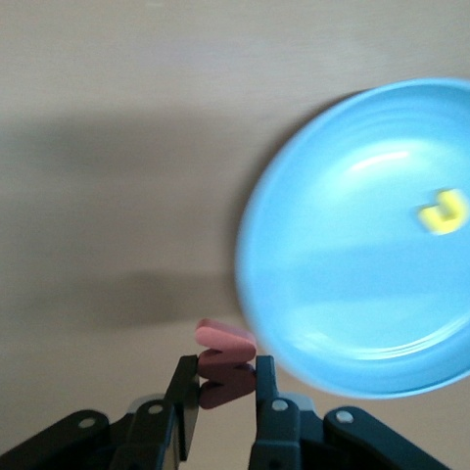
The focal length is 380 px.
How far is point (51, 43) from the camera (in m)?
0.191
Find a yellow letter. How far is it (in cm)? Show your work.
Position in the image: (443, 211)
Endpoints: (428, 228), (462, 196)
Size in the image = sqrt((462 - 428)**2 + (228 - 196)**2) = 47 px
Real size ~ 2.9 cm
Depth = focal length * real size / size in the image = 380 * 2.9 / 47 = 23.4 cm
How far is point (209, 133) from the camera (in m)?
0.211
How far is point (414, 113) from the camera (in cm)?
20.8
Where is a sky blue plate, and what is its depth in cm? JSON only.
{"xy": [328, 294], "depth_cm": 24.3}
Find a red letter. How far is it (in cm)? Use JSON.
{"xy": [226, 343], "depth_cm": 14.6}
